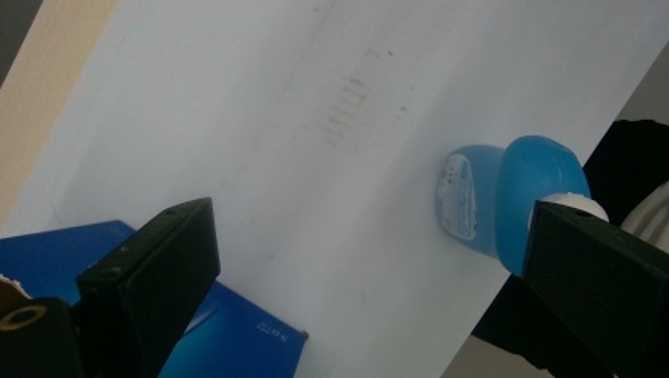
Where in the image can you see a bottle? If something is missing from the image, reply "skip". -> (497,202)
